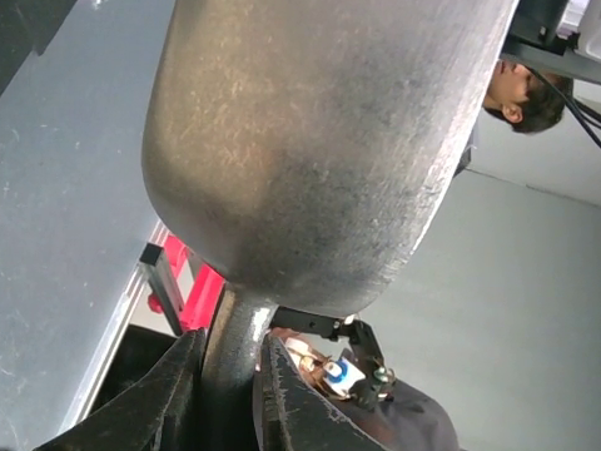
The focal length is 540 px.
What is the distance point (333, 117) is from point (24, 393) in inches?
20.33

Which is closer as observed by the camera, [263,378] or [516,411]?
[263,378]

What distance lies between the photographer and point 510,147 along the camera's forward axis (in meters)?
3.436

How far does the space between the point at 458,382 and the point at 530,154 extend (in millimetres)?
1463

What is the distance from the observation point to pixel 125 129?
0.554m

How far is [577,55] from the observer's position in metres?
0.453

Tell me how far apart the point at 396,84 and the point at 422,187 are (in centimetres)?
1.9

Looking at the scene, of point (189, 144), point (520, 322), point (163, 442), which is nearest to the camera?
point (163, 442)

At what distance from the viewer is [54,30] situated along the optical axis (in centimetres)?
38.2

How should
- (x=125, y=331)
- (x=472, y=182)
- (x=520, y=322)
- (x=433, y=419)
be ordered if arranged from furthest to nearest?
(x=472, y=182)
(x=520, y=322)
(x=433, y=419)
(x=125, y=331)

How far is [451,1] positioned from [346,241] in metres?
0.043

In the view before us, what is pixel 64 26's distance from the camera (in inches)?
15.48

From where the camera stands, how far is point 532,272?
338.7 cm

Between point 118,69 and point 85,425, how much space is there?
47.6 cm

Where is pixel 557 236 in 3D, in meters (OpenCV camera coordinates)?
(1.616, 0.072, 3.503)

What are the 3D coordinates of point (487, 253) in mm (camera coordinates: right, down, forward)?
(1154, 179, 3420)

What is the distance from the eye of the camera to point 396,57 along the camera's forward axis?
3.60 inches

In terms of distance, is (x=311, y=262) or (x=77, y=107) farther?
(x=77, y=107)

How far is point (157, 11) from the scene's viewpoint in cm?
54.8

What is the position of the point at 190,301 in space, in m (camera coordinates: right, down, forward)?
(-0.202, 0.138, 0.966)

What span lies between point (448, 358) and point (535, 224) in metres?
1.079

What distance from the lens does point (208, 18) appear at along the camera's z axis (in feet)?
0.316

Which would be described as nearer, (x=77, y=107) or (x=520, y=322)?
(x=77, y=107)
